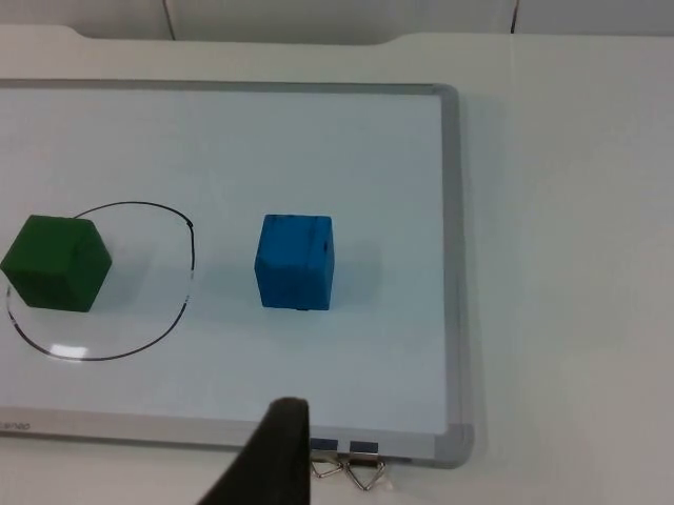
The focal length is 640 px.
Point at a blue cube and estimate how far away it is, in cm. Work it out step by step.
Pixel: (296, 263)
Edge pixels: (294, 215), (294, 308)
Apparent size = 308 − 215 = 93 px
Real size ≈ 6.8 cm
Distance from the camera = focal length × real size / apparent size = 640 × 6.8 / 93 = 46.8 cm
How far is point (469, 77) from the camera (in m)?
0.66
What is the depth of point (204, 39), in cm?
77.0
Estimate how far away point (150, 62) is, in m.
0.70
